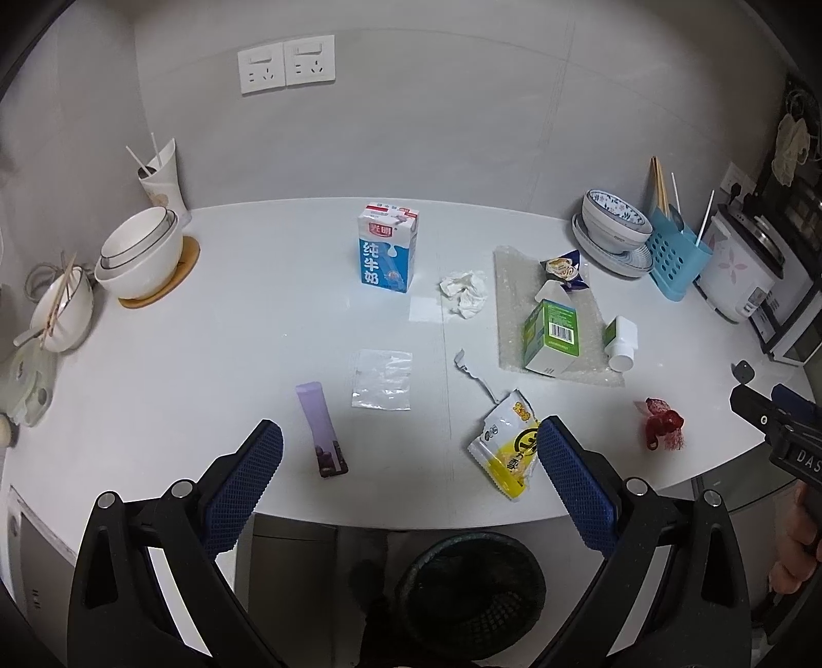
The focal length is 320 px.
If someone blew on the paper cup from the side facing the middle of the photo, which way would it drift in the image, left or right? left
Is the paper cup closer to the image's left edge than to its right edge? yes
